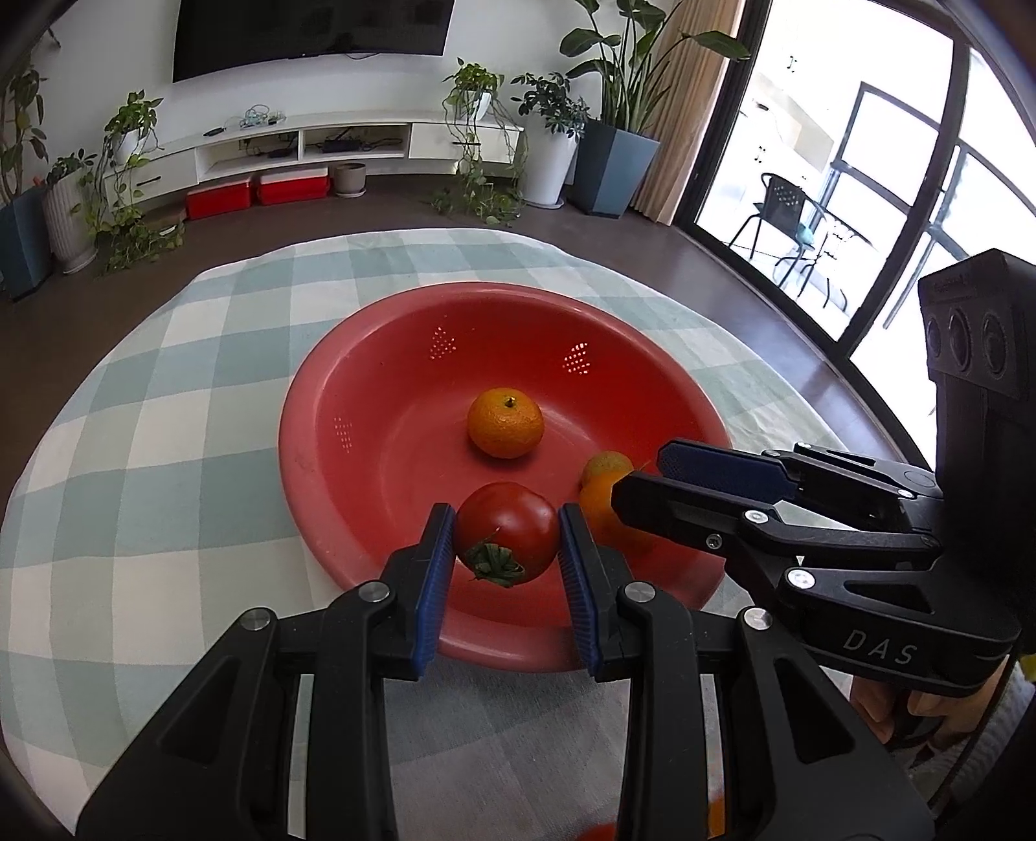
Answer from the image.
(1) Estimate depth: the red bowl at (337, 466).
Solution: Maybe 0.146 m.
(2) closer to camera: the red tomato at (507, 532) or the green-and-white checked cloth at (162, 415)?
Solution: the red tomato
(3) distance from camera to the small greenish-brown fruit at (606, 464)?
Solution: Close to 0.188 m.
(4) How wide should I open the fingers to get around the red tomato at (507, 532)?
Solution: Approximately 0.029 m.
